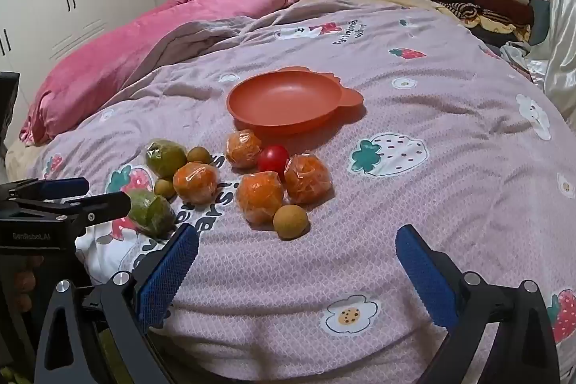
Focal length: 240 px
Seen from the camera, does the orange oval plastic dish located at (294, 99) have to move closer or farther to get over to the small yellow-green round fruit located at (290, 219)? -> closer
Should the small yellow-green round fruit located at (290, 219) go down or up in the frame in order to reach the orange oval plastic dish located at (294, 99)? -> up
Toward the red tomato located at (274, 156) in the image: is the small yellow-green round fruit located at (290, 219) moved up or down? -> up
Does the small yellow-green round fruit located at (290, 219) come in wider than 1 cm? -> Yes
